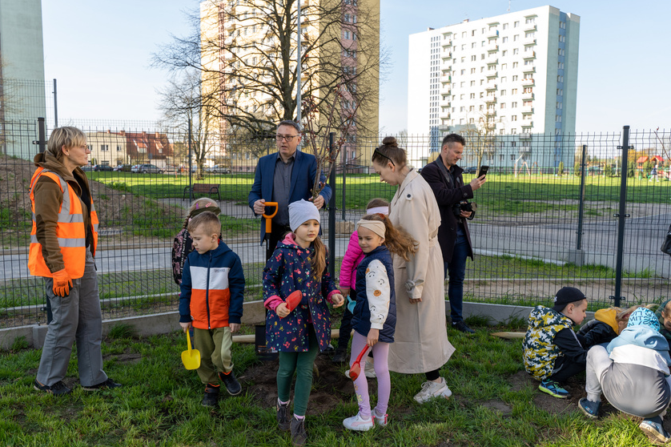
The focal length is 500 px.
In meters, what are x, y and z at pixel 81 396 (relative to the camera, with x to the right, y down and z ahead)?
(-1.98, 1.35, 3.88)

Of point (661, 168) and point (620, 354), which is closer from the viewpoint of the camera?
point (620, 354)

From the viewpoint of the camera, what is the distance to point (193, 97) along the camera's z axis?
21.7 meters

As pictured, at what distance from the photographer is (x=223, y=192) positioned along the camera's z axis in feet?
19.9

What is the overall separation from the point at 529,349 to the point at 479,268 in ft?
13.3

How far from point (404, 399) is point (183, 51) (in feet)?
68.5

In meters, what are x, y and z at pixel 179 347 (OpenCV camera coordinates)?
(-1.51, 1.20, 4.86)

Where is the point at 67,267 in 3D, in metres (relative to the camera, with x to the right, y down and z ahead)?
(-2.04, 0.33, 3.81)

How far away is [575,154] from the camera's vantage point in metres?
7.35

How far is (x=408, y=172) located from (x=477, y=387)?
187 centimetres

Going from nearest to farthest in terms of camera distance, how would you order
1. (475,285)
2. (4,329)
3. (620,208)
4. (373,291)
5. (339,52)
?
1. (373,291)
2. (4,329)
3. (620,208)
4. (475,285)
5. (339,52)

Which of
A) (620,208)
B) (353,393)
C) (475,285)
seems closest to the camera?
(353,393)

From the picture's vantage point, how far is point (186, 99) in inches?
845

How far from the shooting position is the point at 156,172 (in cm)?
604

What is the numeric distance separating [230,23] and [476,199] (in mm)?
21515

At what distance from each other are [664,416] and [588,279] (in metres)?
4.01

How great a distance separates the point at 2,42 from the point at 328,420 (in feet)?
196

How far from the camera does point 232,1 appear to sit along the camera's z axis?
23013mm

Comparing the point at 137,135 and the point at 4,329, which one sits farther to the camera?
the point at 137,135

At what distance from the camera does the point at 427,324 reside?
3804 mm

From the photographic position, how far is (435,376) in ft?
13.0

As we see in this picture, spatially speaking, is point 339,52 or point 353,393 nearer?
point 353,393

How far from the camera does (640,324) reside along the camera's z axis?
3.51 metres
